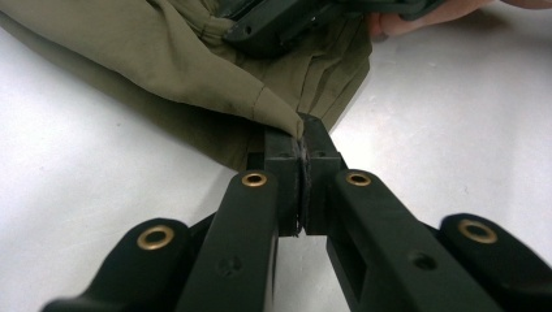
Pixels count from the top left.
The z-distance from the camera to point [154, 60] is 10 cm.
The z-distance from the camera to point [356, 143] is 12 cm.
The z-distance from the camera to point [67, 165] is 10 cm.
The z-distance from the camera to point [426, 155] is 13 cm.
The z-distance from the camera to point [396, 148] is 13 cm.
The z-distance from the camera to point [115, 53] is 10 cm.
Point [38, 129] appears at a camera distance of 10 cm.
